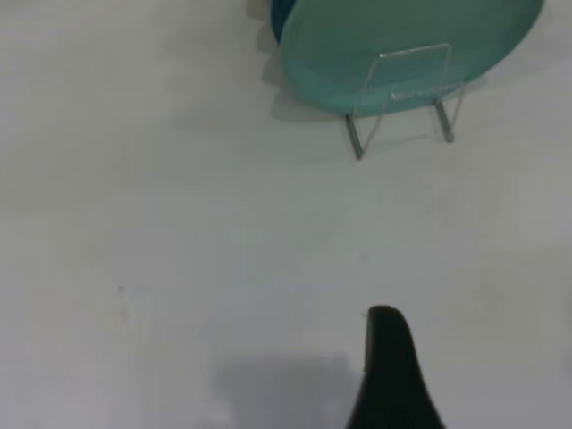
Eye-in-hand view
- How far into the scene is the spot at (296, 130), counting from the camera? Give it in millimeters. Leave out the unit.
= 511
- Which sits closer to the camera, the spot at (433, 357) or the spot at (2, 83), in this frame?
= spot at (433, 357)
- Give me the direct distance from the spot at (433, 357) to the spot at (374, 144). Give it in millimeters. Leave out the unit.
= 196
